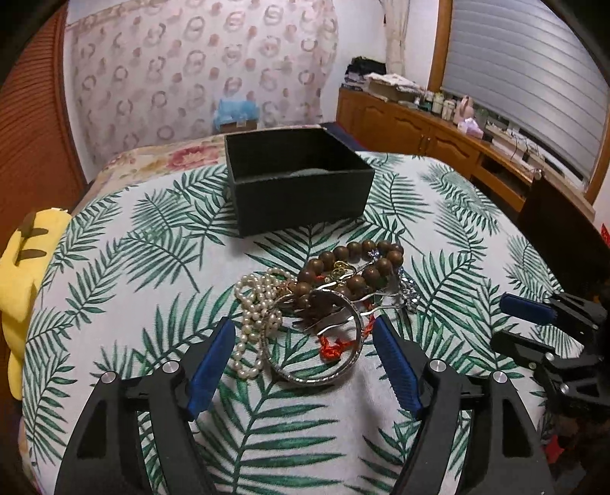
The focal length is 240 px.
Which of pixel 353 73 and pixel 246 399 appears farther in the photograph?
pixel 353 73

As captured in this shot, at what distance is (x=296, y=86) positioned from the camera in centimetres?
164.8

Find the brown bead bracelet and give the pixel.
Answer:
(351,266)

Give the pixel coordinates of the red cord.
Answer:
(339, 345)

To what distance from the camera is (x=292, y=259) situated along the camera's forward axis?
19.3 centimetres

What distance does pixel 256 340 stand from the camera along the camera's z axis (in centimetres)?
14.4

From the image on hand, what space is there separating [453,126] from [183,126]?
6.678ft

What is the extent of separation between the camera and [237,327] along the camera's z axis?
15.0cm

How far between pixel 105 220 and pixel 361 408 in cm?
33.1

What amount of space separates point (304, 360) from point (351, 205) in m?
0.150

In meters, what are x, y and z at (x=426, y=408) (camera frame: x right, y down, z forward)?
(0.039, 0.047, 0.056)

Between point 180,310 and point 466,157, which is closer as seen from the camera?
point 180,310

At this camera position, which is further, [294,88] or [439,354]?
[294,88]

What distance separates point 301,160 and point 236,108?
1.817 metres

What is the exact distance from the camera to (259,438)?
10.2 cm

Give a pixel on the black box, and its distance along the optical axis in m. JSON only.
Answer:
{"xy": [297, 178], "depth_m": 0.179}

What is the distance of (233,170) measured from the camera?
0.267 metres

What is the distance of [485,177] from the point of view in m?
0.917

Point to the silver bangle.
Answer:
[316, 338]

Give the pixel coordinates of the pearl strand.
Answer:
(253, 316)

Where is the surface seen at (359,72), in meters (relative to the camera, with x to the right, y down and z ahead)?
(0.486, -1.653, 1.543)

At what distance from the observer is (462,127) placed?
0.987 m
